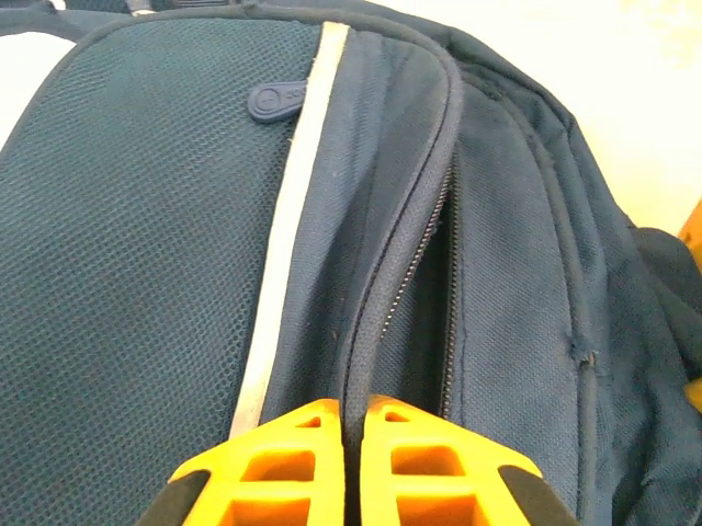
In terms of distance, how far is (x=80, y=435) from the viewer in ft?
0.313

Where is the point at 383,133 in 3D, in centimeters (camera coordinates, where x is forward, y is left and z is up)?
(11.6, -1.0, 3.4)

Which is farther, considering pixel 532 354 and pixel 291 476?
pixel 532 354

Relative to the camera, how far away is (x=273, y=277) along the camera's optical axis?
10.4cm

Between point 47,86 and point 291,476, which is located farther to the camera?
point 47,86

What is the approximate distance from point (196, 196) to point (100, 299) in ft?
0.112

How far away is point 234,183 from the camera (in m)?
0.111

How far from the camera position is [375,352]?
81 mm

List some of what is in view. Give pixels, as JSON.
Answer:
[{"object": "open zipper", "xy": [422, 258]}]

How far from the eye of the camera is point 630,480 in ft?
0.408

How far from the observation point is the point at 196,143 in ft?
0.372

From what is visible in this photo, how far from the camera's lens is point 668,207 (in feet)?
0.696

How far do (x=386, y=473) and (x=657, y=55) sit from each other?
294 mm

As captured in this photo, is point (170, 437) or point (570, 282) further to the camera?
point (570, 282)

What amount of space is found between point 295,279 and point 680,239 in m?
0.147

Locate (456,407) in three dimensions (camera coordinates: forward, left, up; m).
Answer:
(0.102, -0.027, -0.035)

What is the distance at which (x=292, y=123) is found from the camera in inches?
4.56

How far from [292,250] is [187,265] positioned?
0.026m
